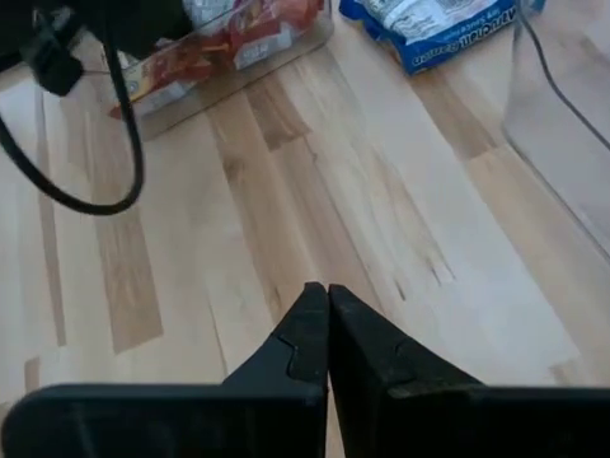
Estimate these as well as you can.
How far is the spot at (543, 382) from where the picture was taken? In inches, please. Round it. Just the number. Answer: 10
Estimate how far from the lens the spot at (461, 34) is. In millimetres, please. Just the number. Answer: 330
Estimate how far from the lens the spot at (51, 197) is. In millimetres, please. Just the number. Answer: 397
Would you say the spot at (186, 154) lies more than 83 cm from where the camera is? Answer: No.
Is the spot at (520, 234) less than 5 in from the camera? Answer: No.
